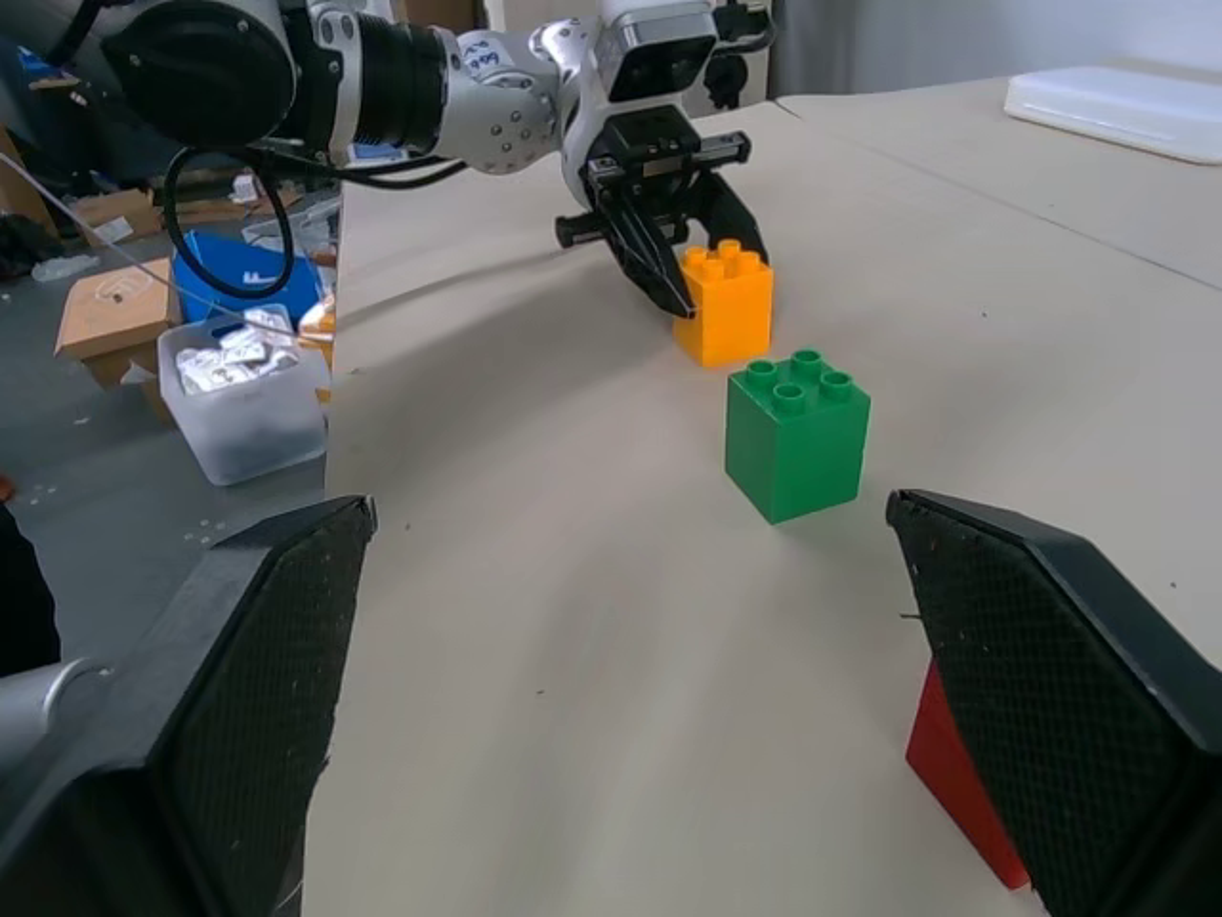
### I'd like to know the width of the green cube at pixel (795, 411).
43 millimeters

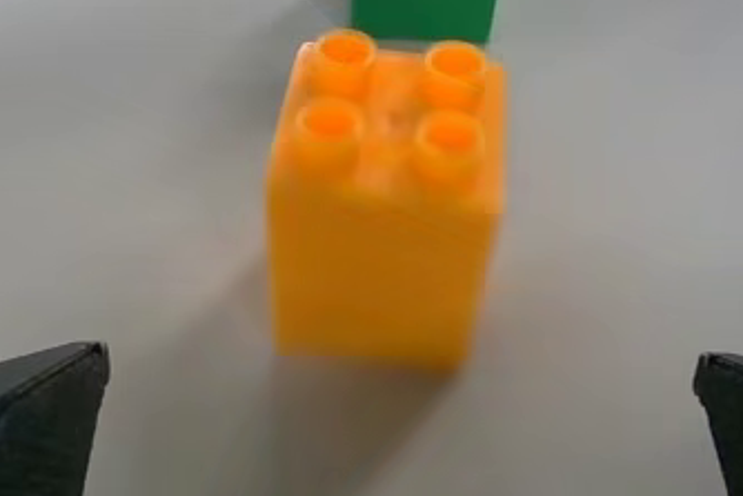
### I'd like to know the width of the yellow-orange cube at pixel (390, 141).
31 millimeters

